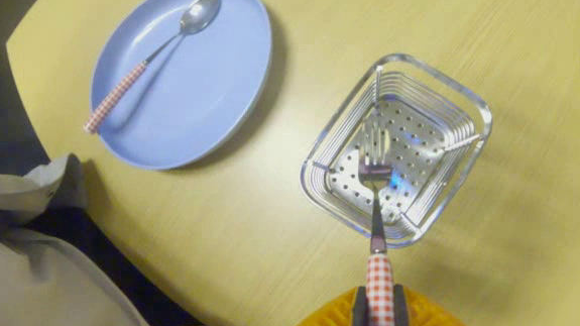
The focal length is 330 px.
1. Calculate the distance from the spot at pixel (302, 16) to the spot at pixel (575, 179). (Unit: centimeters) Leave out the unit.
32.1
2. What is the distance between the camera and the spot at pixel (230, 1)? (Unit: centimeters) Leave out the unit.
30.1
3. Which one is closer up, the spot at pixel (575, 179) or the spot at pixel (302, 16)?
spot at pixel (575, 179)
4. The spot at pixel (133, 99) vs the spot at pixel (419, 44): is the first one farther from the camera? True or false?
true
5. What's the depth of the spot at pixel (337, 248) in this frame? (Unit: centimeters) Leave out the unit.
27.3
6. How far do you reckon the spot at pixel (419, 44) is from the spot at pixel (259, 14)? (Unit: centimeters) Leave out the unit.
15.4
7. How far is the spot at pixel (259, 14) from where the picture was taken? (Unit: centimeters) Leave out the unit.
28.6
8. How far is it from the spot at pixel (133, 99) over to the spot at pixel (230, 1)? (Unit: centimeters) Leave out the unit.
15.5
